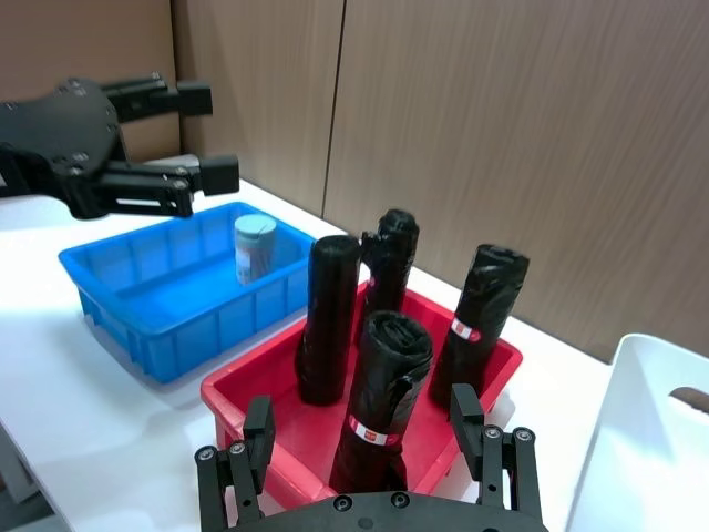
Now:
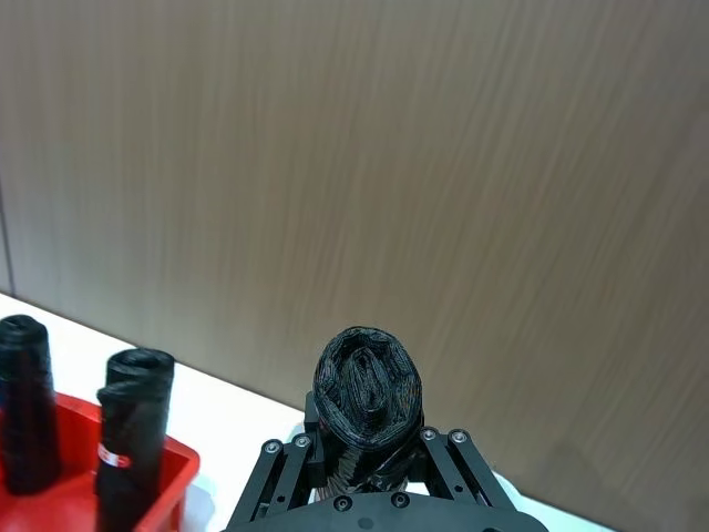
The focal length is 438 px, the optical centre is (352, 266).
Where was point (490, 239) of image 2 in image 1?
out of view
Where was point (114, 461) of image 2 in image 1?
[467, 334]
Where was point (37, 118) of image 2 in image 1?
[378, 65]
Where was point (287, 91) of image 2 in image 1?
[650, 18]
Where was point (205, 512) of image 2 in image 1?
[507, 408]
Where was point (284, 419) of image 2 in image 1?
[562, 353]
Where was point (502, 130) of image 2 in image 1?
out of view
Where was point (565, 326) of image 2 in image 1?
out of view
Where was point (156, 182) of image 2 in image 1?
[477, 118]
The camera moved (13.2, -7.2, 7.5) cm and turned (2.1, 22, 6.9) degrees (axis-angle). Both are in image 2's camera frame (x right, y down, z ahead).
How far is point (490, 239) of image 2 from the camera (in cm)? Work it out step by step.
Same point in image 1: out of view, so can't triangulate
Depth by eye ≈ 38.6 cm
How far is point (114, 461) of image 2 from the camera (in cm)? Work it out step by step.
Same point in image 1: (467, 334)
Lens distortion: small
With the camera's turn undone = (467, 334) rotated by (-2.1, -22, -6.9) degrees = (305, 345)
Disparity in x = 305 - 114 = 191 px
Pixels from centre = 305 - 352 = -47 px
Depth = (focal length × move right - pixels from centre × move ahead) / disparity = (438 × 13.2 - (-47) × 7.5) / 191 = (5781.6 - (-352.5)) / 191 = 6134.1 / 191 = 32.1 cm
